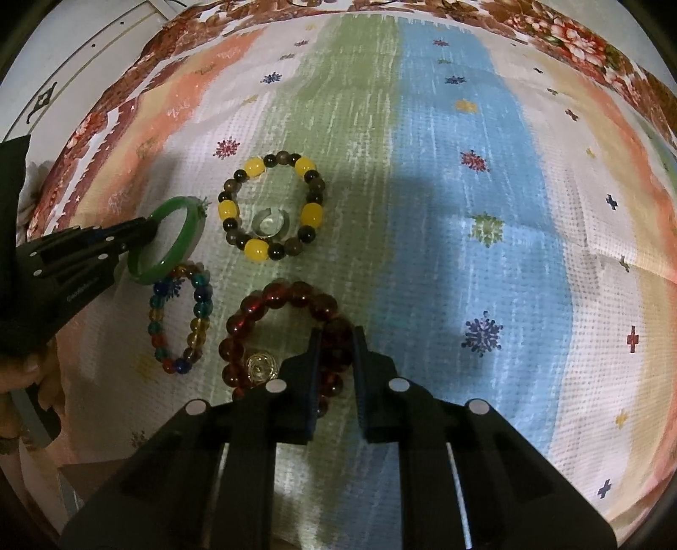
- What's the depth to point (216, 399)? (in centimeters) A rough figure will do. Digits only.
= 12
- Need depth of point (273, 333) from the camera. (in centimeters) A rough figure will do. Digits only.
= 13
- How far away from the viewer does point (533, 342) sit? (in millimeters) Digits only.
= 108
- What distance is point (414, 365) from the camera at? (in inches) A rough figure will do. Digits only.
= 5
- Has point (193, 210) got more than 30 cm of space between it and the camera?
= nope
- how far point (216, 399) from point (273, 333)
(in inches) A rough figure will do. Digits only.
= 2
